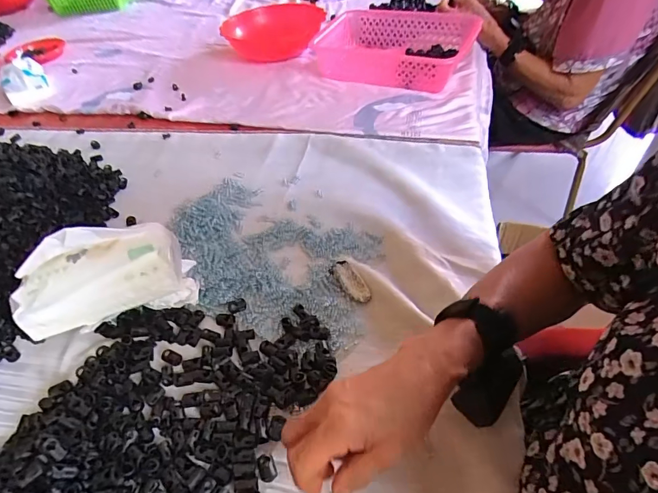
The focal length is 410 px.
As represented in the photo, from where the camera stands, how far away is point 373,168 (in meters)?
0.627

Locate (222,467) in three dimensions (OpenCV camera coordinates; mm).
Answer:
(-90, 186, 340)

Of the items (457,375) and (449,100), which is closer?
(457,375)

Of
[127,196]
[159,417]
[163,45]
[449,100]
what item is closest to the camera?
[159,417]

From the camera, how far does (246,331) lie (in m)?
0.433

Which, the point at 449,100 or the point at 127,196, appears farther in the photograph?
the point at 449,100

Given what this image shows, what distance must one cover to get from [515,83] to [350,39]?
1.377 feet

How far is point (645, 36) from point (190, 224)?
3.097 feet

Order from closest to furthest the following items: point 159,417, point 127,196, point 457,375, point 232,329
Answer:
point 457,375 < point 159,417 < point 232,329 < point 127,196

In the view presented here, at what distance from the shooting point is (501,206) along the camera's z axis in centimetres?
134.9

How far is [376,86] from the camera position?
82.2 centimetres

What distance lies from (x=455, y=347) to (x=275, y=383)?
0.173m

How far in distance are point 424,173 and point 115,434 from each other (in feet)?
1.657

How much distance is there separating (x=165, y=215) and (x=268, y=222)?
16.0 centimetres

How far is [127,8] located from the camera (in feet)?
4.100

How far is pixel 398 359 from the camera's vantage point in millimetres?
317

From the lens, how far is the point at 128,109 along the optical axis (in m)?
0.785

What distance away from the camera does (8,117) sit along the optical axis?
814mm

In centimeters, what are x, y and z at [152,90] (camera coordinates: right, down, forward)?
(-37.9, -33.4, 85.8)

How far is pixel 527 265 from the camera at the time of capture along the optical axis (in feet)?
1.218

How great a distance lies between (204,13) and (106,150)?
671 millimetres

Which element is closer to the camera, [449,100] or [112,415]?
[112,415]

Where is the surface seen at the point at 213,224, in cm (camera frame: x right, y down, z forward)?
(-15.8, -3.1, 55.2)
